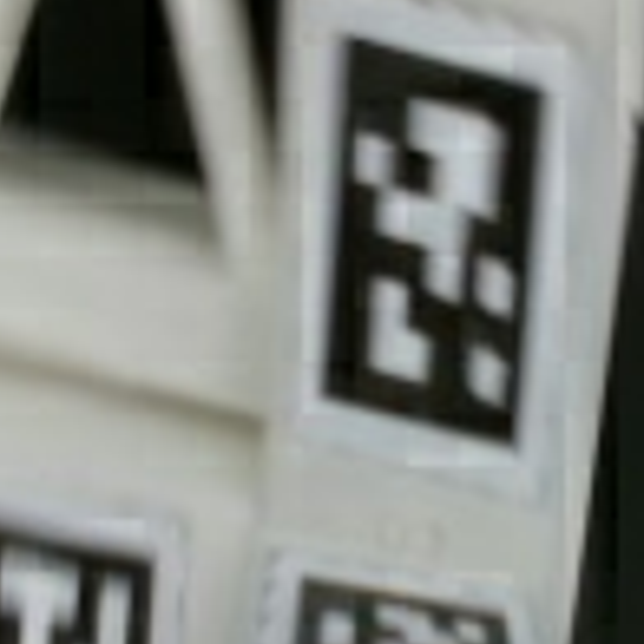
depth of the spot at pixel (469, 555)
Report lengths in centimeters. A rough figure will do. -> 9 cm.
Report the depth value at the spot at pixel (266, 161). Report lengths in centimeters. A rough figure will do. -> I'd say 10 cm.
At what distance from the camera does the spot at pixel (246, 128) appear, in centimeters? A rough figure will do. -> Around 10 cm.
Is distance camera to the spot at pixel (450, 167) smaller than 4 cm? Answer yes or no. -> no
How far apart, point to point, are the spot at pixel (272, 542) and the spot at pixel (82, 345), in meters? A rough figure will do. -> My estimate is 0.02 m.
